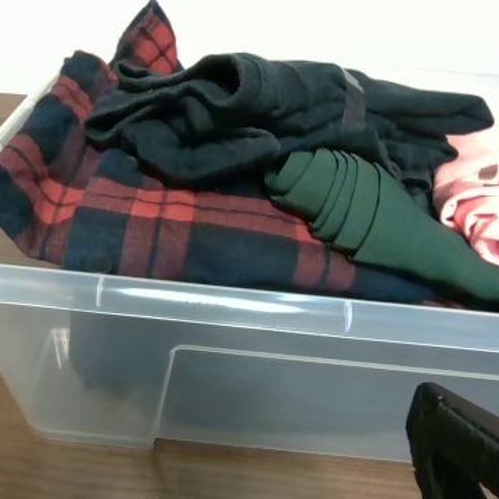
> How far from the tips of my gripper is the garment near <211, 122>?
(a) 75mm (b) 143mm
b
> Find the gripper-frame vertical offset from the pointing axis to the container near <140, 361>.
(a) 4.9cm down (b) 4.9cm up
a
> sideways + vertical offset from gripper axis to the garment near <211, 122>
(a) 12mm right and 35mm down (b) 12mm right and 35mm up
b
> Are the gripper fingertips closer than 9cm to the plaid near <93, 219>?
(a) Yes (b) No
b
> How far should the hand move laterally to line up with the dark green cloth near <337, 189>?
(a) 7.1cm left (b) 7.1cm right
b
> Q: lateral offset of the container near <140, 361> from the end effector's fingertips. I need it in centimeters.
1.7cm left
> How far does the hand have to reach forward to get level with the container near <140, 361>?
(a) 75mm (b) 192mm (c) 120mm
a
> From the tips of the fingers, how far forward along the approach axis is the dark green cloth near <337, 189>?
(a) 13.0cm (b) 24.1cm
a
